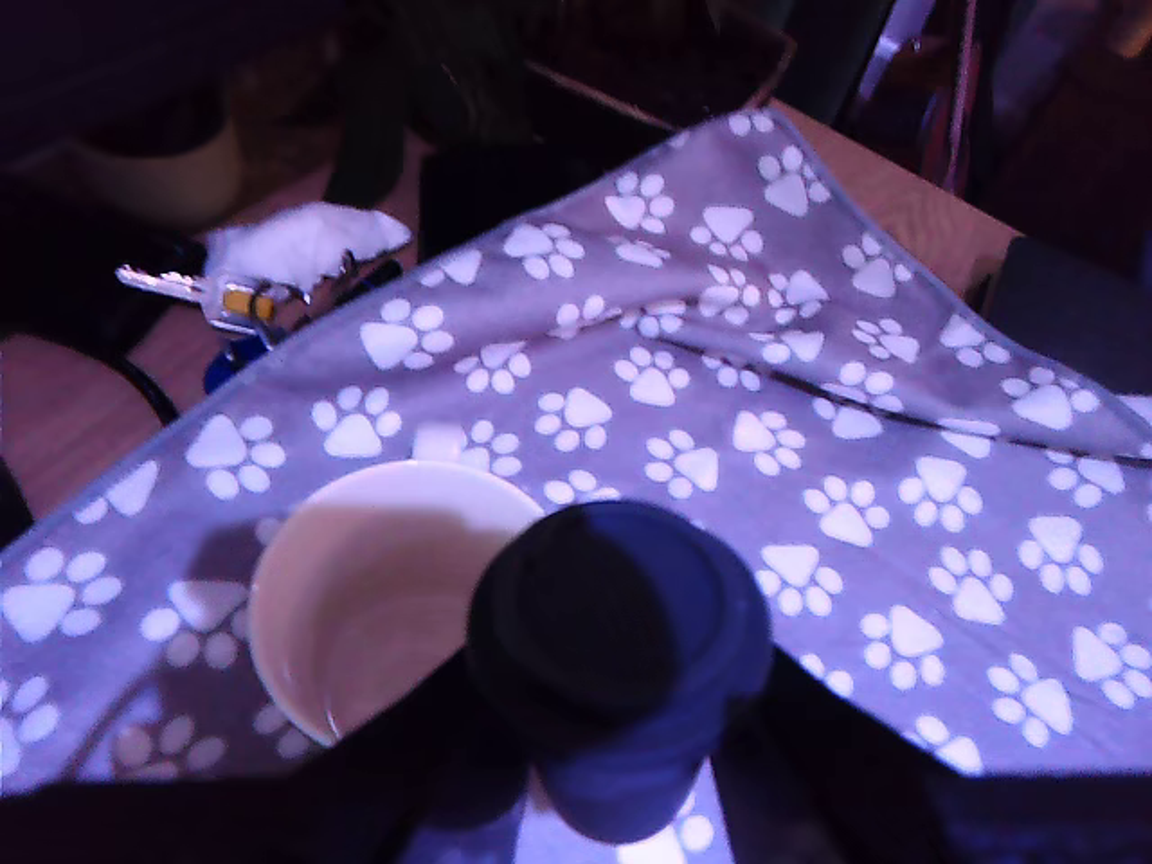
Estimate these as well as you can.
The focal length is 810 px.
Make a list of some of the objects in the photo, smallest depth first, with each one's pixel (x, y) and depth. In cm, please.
- white mug: [366, 589], 26.2 cm
- key: [227, 305], 33.5 cm
- gray paw print blanket: [944, 521], 33.8 cm
- plant pot: [175, 164], 34.0 cm
- crumpled white tissue: [305, 245], 35.2 cm
- plant pot: [609, 101], 40.3 cm

